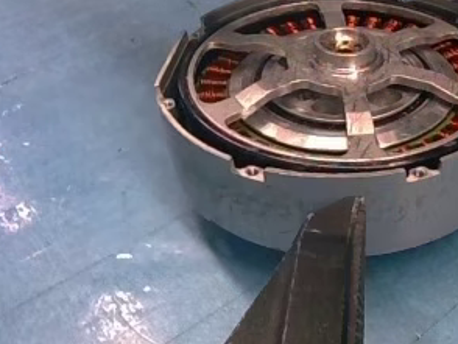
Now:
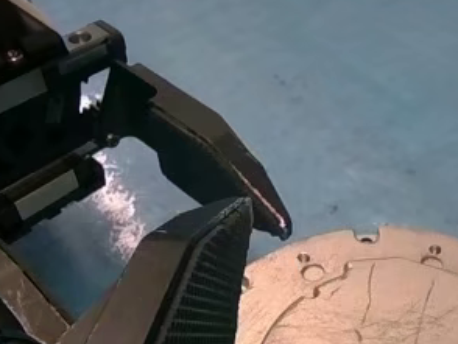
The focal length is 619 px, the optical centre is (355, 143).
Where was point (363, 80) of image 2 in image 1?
out of view
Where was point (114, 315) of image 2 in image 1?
on the gripper
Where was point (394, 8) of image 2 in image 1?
out of view
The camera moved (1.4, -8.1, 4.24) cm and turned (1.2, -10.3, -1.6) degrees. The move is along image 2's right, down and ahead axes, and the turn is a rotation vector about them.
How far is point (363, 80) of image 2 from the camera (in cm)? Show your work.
Match in image 1: out of view, so can't triangulate
Depth ≈ 29.1 cm
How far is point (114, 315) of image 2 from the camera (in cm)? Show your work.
Match in image 1: it moves with the camera, so can't triangulate
Depth ≈ 6.4 cm
